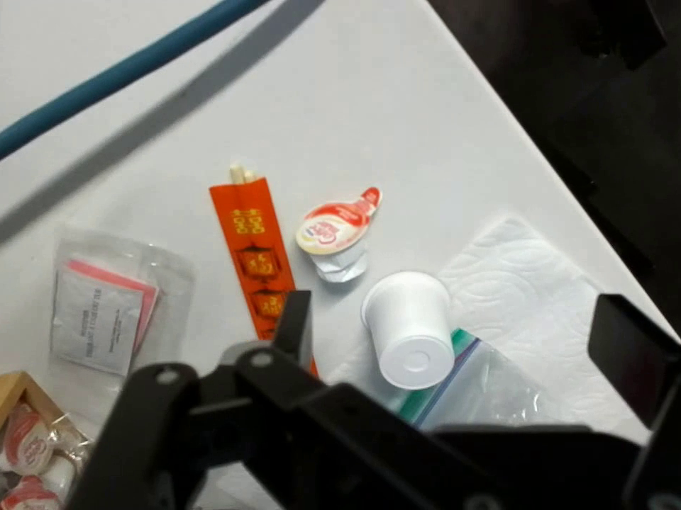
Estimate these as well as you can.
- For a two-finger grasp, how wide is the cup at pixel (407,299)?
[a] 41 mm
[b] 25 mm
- a
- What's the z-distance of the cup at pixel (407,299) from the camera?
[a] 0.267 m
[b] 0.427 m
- a
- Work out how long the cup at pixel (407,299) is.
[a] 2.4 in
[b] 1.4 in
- a
